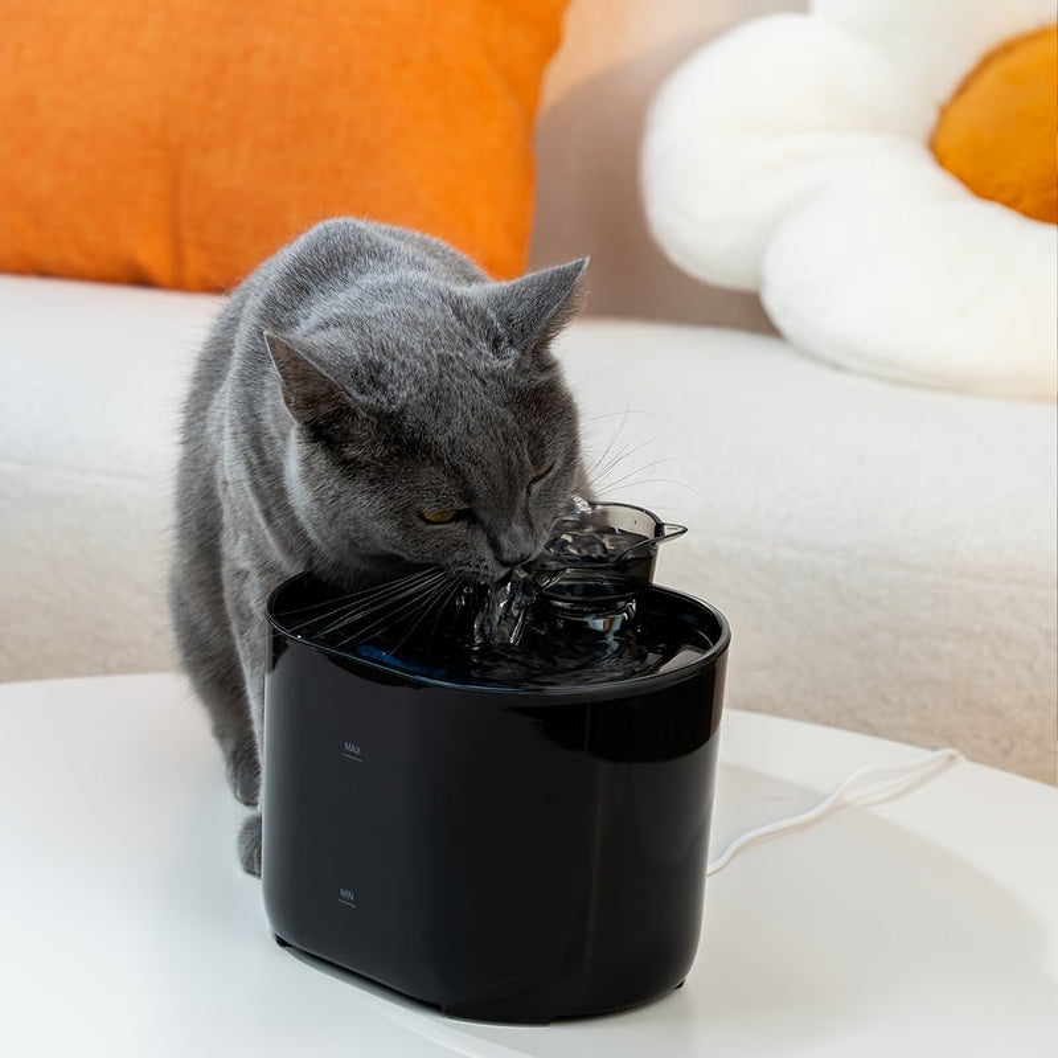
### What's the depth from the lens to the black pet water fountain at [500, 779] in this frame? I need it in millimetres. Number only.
829

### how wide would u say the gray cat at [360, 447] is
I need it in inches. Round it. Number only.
6

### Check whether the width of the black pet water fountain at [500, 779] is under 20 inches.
yes

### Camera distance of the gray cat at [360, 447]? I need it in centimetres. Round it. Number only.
91

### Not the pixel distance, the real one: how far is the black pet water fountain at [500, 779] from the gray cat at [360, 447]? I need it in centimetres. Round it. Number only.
16

